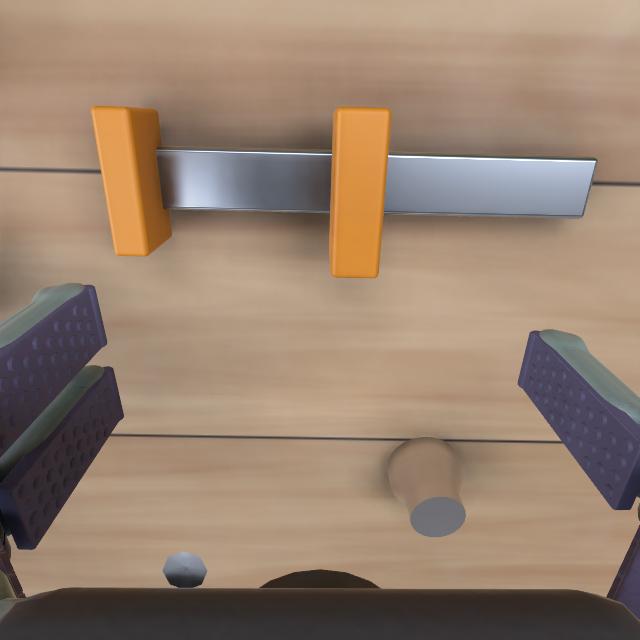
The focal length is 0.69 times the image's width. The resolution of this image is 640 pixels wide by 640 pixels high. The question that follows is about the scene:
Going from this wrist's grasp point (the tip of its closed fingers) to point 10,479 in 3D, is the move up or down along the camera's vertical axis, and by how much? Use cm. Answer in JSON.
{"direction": "down", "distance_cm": 2.3}

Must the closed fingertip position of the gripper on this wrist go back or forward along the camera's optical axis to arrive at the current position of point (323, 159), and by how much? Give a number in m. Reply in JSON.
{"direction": "forward", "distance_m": 0.056}

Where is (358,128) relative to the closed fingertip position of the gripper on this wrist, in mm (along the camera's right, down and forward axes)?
(13, -73, 14)

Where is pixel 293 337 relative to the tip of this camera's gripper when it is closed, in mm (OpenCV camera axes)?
(-14, -1, 111)

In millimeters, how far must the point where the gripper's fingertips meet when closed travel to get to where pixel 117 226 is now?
101

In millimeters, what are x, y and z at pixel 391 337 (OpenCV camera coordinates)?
(39, 9, 243)

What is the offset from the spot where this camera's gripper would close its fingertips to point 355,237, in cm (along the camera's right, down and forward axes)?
(1.3, -4.0, 2.8)

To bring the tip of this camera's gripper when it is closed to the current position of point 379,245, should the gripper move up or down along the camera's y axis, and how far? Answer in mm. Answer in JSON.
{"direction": "up", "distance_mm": 37}

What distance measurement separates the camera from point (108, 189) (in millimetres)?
170

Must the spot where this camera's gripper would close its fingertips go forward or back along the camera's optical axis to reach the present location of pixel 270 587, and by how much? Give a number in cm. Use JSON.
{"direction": "back", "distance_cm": 10.8}

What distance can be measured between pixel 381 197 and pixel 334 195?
0.02 metres

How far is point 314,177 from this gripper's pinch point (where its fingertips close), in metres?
0.09

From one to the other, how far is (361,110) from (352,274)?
55 millimetres

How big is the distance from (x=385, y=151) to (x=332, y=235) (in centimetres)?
3.3

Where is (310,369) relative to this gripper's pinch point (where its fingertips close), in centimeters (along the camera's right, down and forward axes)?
(-0.5, 1.7, 11.9)

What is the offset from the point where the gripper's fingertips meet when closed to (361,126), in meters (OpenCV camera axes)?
(0.014, -0.073, 0.013)

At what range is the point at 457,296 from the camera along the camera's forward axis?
234mm

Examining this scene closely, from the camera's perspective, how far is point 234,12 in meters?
0.18

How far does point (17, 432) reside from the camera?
0.09 m

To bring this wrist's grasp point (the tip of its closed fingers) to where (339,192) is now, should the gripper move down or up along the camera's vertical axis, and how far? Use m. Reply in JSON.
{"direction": "up", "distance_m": 0.054}
